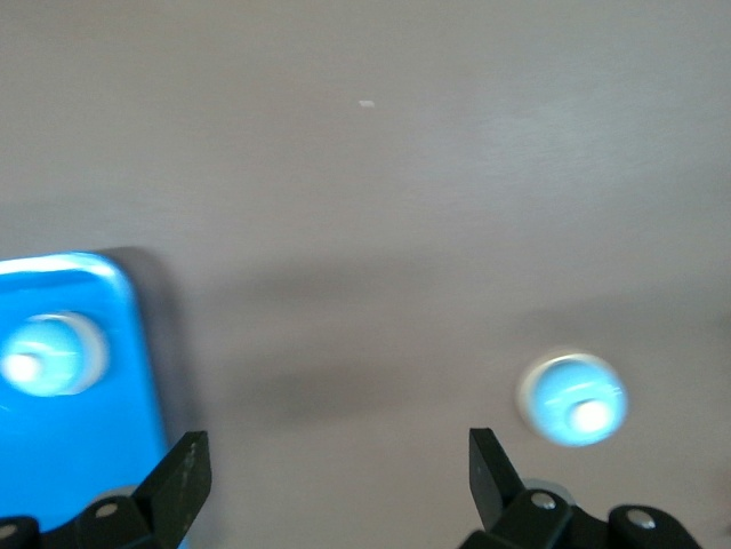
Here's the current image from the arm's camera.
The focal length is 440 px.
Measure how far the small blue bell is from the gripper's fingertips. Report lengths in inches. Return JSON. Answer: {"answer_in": 7.5}
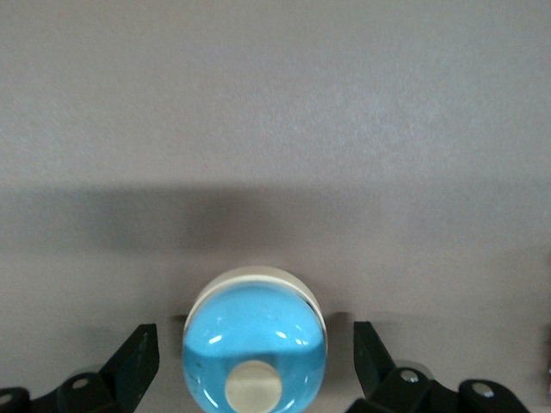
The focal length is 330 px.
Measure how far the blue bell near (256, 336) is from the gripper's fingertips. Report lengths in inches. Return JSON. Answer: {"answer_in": 1.9}
